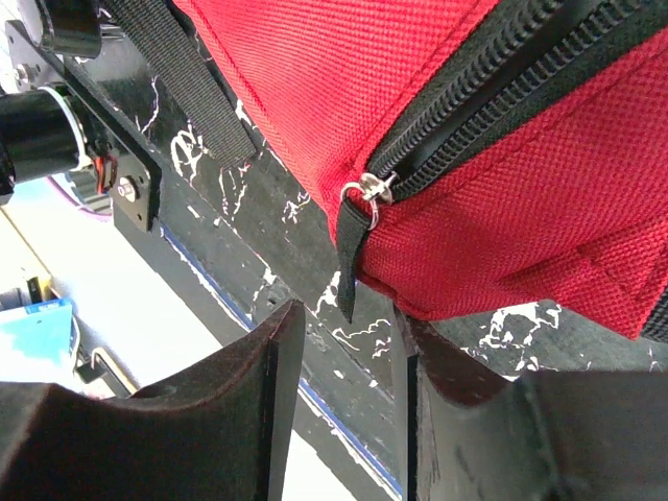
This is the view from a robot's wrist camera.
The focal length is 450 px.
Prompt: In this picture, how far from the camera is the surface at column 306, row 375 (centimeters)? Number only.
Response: 31.1

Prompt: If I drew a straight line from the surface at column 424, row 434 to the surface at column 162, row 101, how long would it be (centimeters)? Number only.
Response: 27.7

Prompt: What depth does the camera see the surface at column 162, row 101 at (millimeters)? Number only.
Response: 291

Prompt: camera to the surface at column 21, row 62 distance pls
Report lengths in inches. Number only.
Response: 15.7

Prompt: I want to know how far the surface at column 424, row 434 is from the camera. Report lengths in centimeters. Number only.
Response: 7.4

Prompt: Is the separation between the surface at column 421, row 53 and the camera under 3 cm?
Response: No

